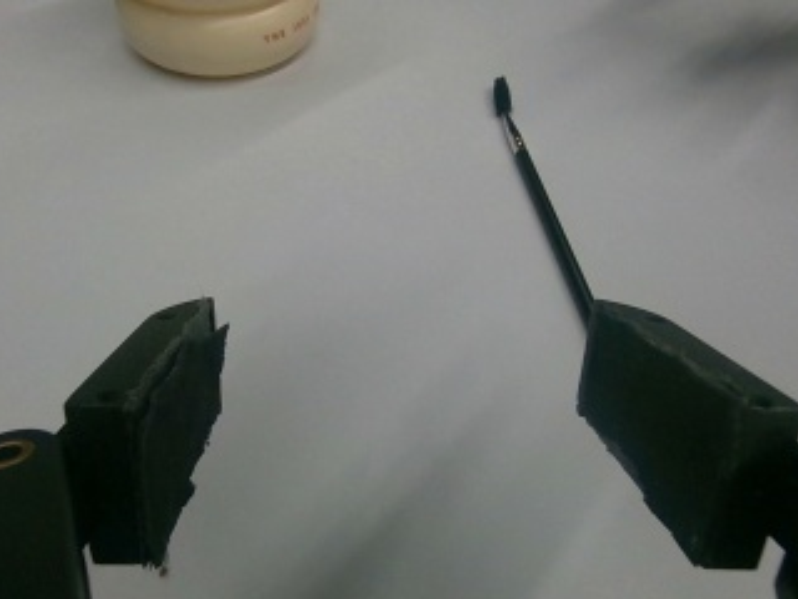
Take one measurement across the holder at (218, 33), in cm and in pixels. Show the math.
True size ≈ 8.9 cm
Opposite edges: (128, 39), (310, 39)
Size in the image = 310 − 128 = 182 px
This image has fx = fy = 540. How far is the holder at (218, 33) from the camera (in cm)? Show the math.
Distance from the camera = focal length × true size ÷ size in the image = 540 × 8.9 ÷ 182 = 26.4 cm
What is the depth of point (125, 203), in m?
0.219
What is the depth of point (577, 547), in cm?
15.0
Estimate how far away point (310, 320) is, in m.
0.190
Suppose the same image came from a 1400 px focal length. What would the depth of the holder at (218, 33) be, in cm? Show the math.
Distance from the camera = focal length × true size ÷ size in the image = 1400 × 8.9 ÷ 182 = 68.5 cm
